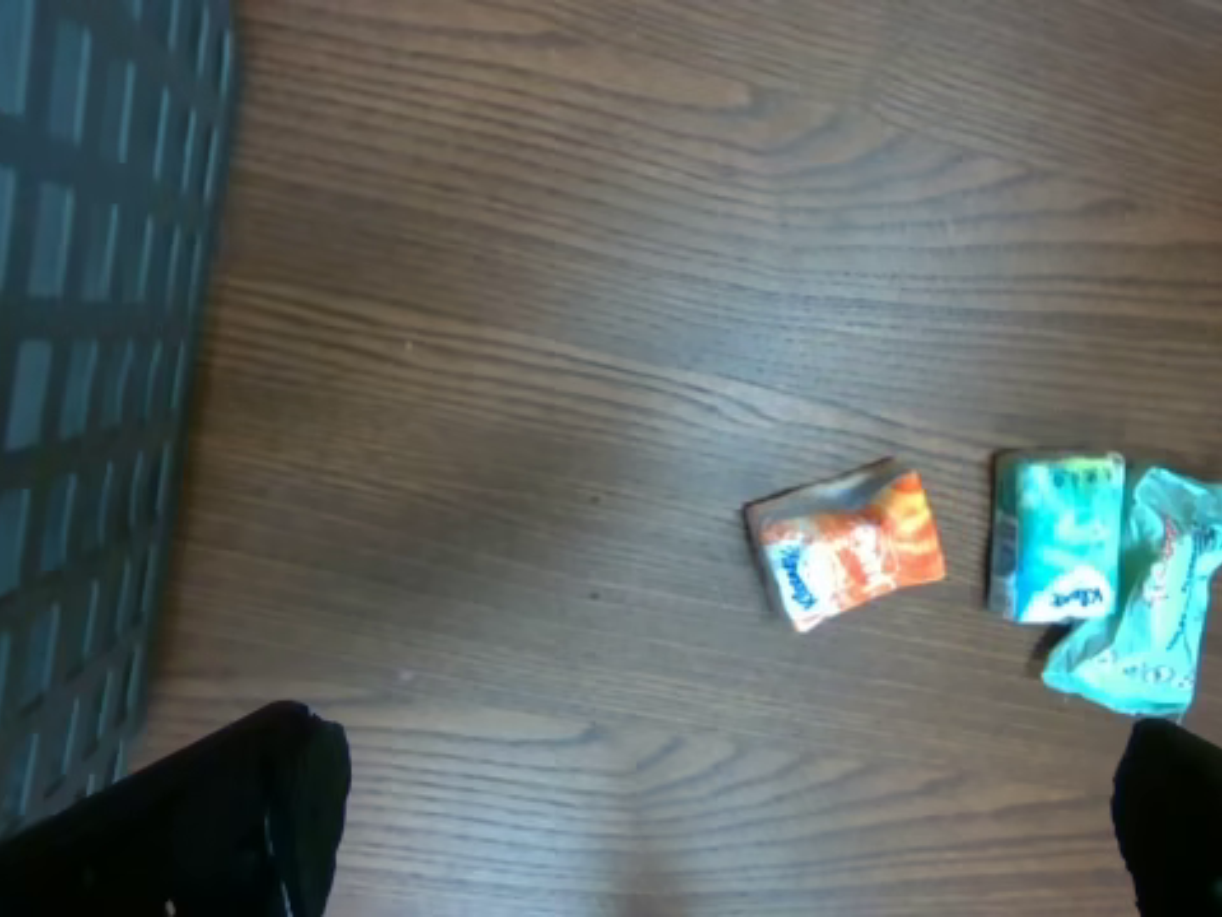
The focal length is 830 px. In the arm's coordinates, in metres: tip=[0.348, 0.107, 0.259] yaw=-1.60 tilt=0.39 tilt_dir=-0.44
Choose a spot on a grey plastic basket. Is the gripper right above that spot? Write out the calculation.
Grey plastic basket: at (70, 92)
Spot straight below the gripper: (619, 477)
Gap right in the image ≈ -0.131 m
Gap up in the image ≈ 0.107 m
Image right, in the arm's axes = (cos(yaw), sin(yaw)) = (cos(-1.60), sin(-1.60)) = (-0.029, -1.000)
Image up, in the arm's axes = (-sin(yaw), cos(yaw)) = (1.000, -0.029)
Move = gap right * image right + gap up * image up = -0.131 * (-0.029, -1.000) + 0.107 * (1.000, -0.029) = (0.111, 0.128) m
Target = tip + move = (0.348, 0.107) + (0.111, 0.128) = (0.459, 0.235) m
Distance to move = sqrt(0.111^2 + 0.128^2) = 0.169 m
Lined up (within 0.02 m)? 0.169 >= 0.02, so no
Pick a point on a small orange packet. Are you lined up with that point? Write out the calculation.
Small orange packet: at (846, 533)
Spot straight below the gripper: (619, 477)
Gap right in the image ≈ 0.092 m
Gap up in the image ≈ -0.020 m
Image right, in the arm's axes = (cos(yaw), sin(yaw)) = (cos(-1.60), sin(-1.60)) = (-0.029, -1.000)
Image up, in the arm's axes = (-sin(yaw), cos(yaw)) = (1.000, -0.029)
Move = gap right * image right + gap up * image up = 0.092 * (-0.029, -1.000) + (-0.020) * (1.000, -0.029) = (-0.023, -0.091) m
Target = tip + move = (0.348, 0.107) + (-0.023, -0.091) = (0.325, 0.016) m
Distance to move = sqrt((-0.023)^2 + (-0.091)^2) = 0.094 m
Lined up (within 0.02 m)? 0.094 >= 0.02, so no
